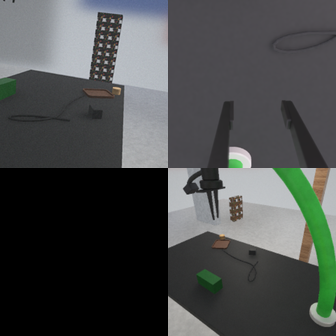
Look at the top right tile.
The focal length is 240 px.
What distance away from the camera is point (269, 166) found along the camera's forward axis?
2.050 feet

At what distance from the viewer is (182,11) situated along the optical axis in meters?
0.394

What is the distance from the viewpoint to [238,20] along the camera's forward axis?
406mm

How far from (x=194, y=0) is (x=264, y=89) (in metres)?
0.215

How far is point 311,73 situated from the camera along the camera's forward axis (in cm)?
47.1

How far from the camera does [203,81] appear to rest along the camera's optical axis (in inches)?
18.62

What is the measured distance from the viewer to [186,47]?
43.1 cm

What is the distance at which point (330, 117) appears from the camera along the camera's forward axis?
534mm

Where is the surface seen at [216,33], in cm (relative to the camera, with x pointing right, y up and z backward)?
(-6.3, 9.0, -41.8)

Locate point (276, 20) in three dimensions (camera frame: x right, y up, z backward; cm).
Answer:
(4.1, 10.9, -40.9)

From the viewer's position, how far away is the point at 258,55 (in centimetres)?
44.5

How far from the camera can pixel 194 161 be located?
609mm

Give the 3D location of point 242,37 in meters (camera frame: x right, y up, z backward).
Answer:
(-0.017, 0.082, -0.424)
